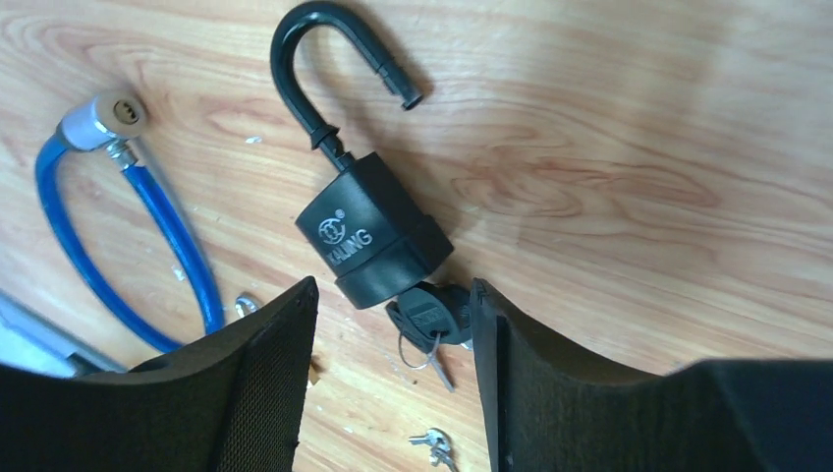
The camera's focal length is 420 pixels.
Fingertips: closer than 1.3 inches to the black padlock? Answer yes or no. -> Yes
